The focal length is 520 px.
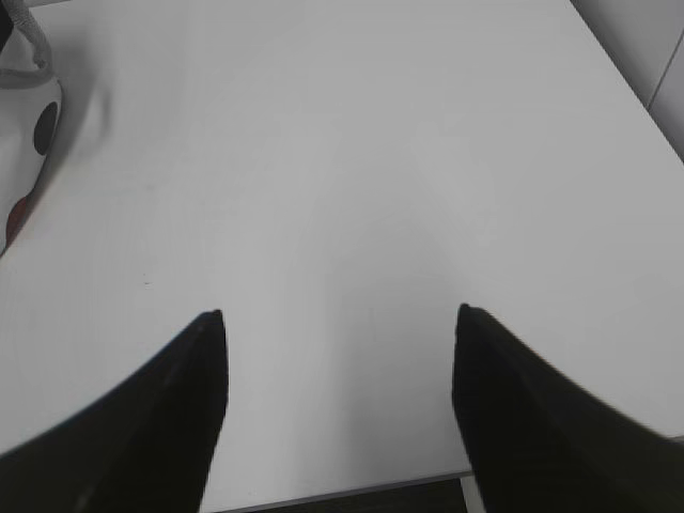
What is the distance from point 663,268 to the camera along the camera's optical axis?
1.166 ft

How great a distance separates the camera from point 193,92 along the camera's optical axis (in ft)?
1.677

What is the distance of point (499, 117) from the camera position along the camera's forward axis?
0.453 meters

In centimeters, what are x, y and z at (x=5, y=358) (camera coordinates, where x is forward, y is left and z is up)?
(36.4, 23.3, -8.4)

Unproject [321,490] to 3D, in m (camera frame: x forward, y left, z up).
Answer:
(0.296, 0.013, -0.142)

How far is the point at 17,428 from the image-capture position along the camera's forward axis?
0.334 m

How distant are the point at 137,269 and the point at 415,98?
27.9 centimetres

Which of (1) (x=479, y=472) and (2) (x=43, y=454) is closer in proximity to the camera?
(2) (x=43, y=454)

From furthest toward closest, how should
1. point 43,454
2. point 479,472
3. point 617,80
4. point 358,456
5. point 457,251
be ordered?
1. point 617,80
2. point 457,251
3. point 358,456
4. point 479,472
5. point 43,454

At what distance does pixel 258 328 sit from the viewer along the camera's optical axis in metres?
0.358

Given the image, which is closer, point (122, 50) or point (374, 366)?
point (374, 366)

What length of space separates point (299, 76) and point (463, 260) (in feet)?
0.837

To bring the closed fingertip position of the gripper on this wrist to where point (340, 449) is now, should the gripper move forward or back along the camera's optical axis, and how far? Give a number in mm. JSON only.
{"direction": "forward", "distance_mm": 186}

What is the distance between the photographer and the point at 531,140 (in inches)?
17.08

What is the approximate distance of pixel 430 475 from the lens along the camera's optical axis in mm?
295

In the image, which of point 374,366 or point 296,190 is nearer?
point 374,366

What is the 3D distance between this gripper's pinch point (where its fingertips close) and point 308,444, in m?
0.214

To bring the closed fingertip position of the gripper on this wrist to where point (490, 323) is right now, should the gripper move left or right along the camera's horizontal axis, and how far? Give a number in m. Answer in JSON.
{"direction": "right", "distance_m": 0.031}

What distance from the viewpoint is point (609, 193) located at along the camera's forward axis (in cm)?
39.5

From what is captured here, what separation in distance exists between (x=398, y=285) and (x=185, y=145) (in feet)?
0.780

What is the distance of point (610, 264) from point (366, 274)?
167mm

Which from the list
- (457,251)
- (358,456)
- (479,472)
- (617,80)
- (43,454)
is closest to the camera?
(43,454)

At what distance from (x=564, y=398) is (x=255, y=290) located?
1.017ft

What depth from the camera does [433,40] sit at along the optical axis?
20.60 inches

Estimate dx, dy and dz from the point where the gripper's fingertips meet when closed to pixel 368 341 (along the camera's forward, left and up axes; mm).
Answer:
(223, -17, -43)

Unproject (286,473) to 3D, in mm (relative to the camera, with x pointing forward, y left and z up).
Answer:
(302, 33, -136)
